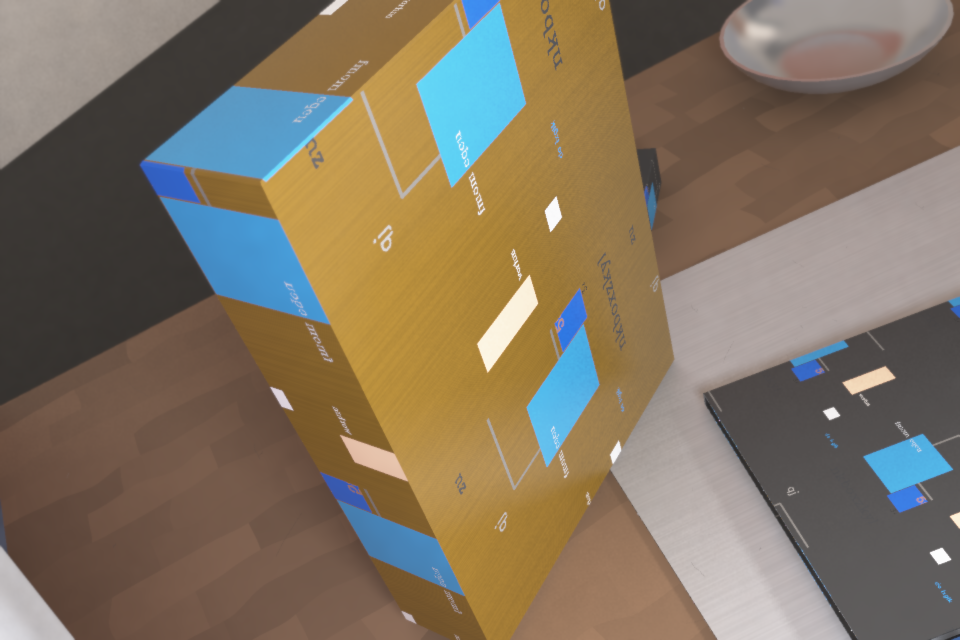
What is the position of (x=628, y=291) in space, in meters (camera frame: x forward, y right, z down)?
(0.480, 0.073, -0.014)

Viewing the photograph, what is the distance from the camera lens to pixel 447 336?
1.174 feet

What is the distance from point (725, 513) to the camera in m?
0.468

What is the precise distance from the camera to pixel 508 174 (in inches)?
14.58

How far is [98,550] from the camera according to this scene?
22.04 inches

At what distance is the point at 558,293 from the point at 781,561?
0.160 meters

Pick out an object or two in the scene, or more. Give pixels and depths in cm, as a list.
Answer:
- bowl [831, 41]: 74.3 cm

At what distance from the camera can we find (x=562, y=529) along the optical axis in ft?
1.545

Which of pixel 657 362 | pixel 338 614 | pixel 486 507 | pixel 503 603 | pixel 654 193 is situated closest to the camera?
pixel 486 507

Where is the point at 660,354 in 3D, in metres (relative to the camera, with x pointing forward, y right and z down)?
(0.530, 0.098, 0.019)

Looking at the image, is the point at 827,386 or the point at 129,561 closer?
the point at 827,386

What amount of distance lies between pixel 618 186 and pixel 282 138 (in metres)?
0.204

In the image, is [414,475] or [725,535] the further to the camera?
[725,535]

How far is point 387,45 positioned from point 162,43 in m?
2.768

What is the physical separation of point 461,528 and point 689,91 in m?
0.473

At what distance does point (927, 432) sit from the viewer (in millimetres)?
460

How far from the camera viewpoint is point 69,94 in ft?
8.588

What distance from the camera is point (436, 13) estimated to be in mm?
320
